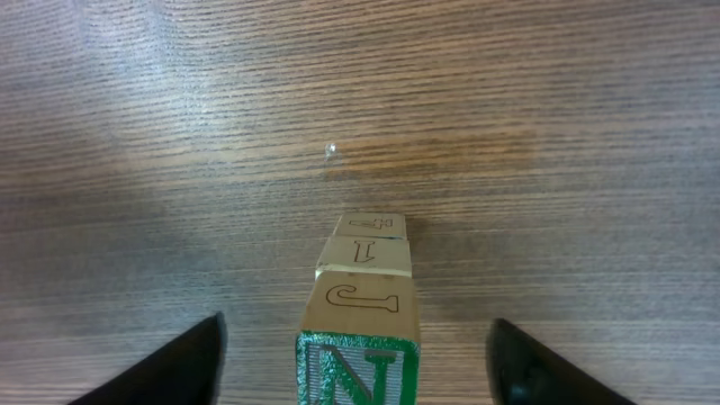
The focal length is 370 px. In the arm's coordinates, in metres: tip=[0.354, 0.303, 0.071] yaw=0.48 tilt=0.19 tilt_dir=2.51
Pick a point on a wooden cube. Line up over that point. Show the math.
Wooden cube: at (358, 338)
Spot straight below the gripper: (355, 335)
Error right in the image ≈ 0.002 m
Error up in the image ≈ 0.006 m
Image right, in the arm's axes = (cos(yaw), sin(yaw)) = (cos(0.48), sin(0.48)) = (0.887, 0.462)
Image up, in the arm's axes = (-sin(yaw), cos(yaw)) = (-0.462, 0.887)
Move = error right · image right + error up · image up = 0.002 · (0.887, 0.462) + 0.006 · (-0.462, 0.887) = (-0.001, 0.006) m
Goal = tip + move = (0.354, 0.303) + (-0.001, 0.006) = (0.353, 0.309) m
Distance to move = √((-0.001)² + 0.006²) = 0.006 m
Lined up to begin with (within 0.02 m)? 0.006 < 0.02, so yes
